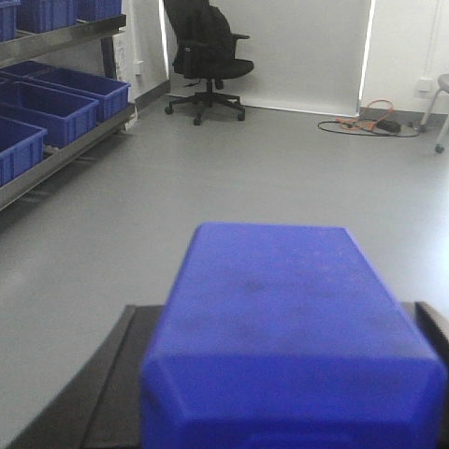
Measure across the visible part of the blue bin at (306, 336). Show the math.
Physical size ≈ 4.3 cm
Opposite edges: (152, 336), (422, 336)
Size in the image = 422 − 152 = 270 px
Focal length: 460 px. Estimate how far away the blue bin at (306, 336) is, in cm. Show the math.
Depth = focal length × physical size / size in the image = 460 × 4.3 / 270 = 7.3 cm
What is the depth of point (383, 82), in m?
3.65
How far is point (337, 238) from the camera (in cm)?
11.4
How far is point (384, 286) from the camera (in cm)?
9.3
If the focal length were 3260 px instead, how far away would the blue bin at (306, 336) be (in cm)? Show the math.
Depth = focal length × physical size / size in the image = 3260 × 4.3 / 270 = 51.9 cm
